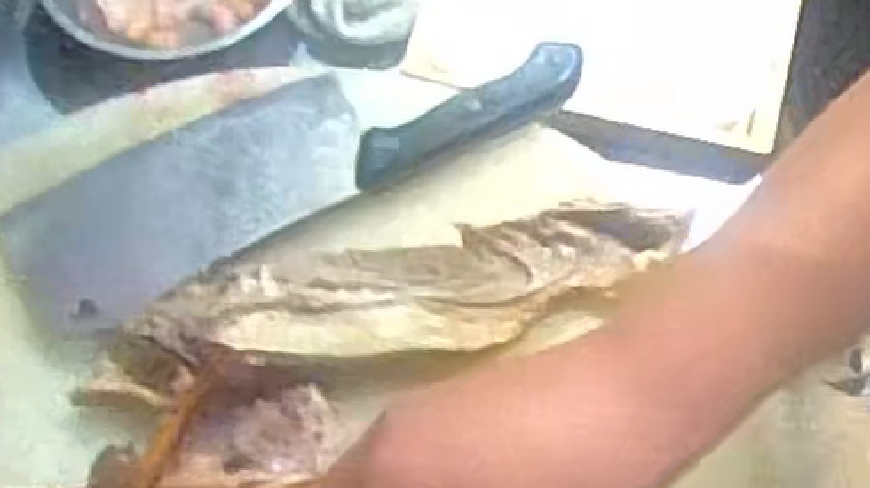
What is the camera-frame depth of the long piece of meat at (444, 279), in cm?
52.4
